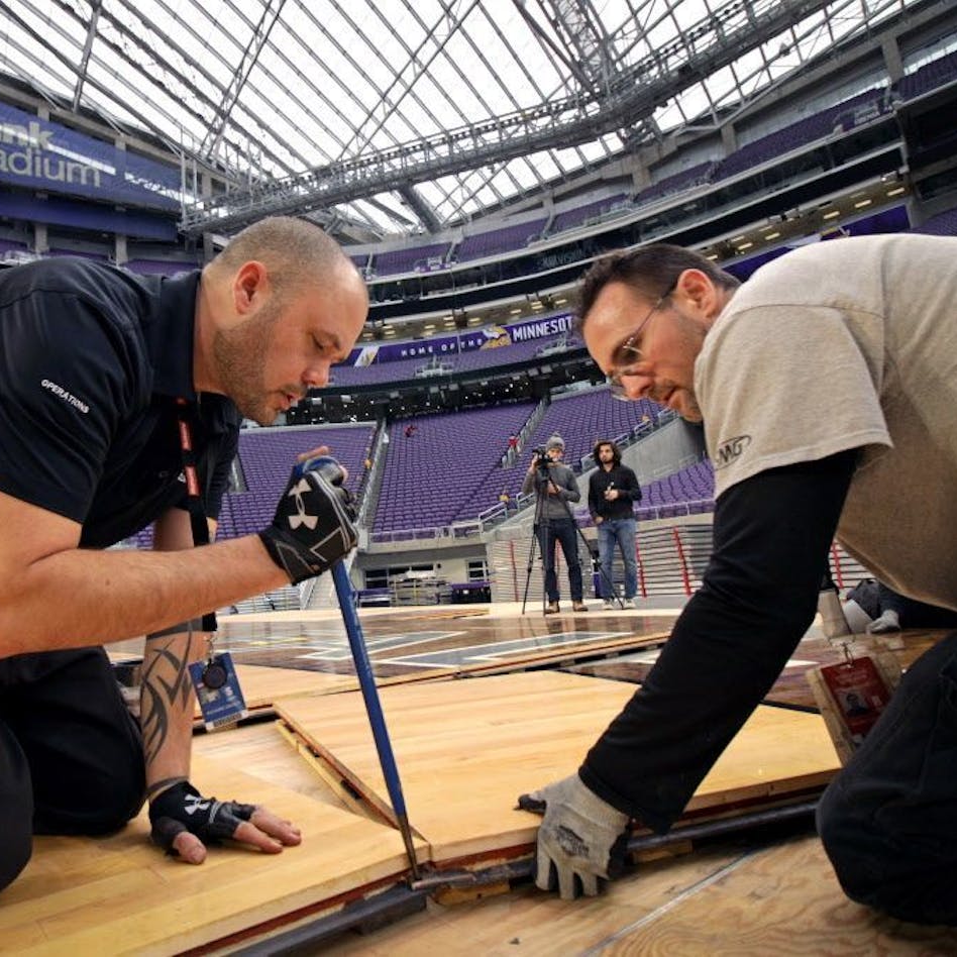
The gray work glove at (573,837) is roughly 11.6 cm across.
Of the gray work glove at (573,837) and the eyeglasses, the more distant from the viewpoint is the eyeglasses.
To grasp the black glove at (312,522), the gripper must open about 9.3 cm.
Measured in 3D, the distance from the lanyard at (193,491) to the black glove at (312,522) is 18.4 cm.
In the real world, the longest dimension of the eyeglasses is about 16.2 cm.
The black glove at (312,522) appears at a camera distance of 86.1 cm.
